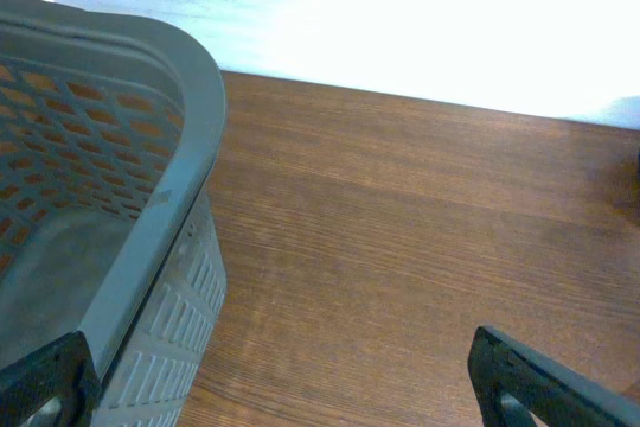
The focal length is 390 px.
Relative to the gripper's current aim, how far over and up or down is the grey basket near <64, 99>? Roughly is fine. 15 cm left and 3 cm up in the gripper frame.
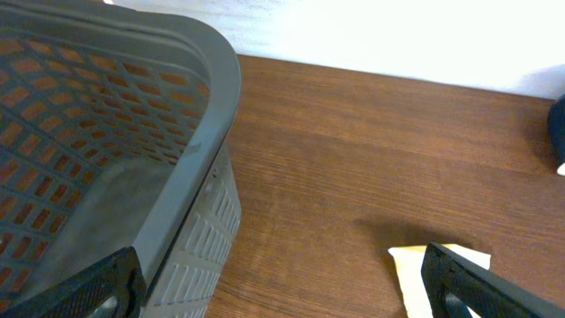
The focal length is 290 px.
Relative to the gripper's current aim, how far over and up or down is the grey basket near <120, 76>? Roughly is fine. 15 cm left and 3 cm up in the gripper frame.
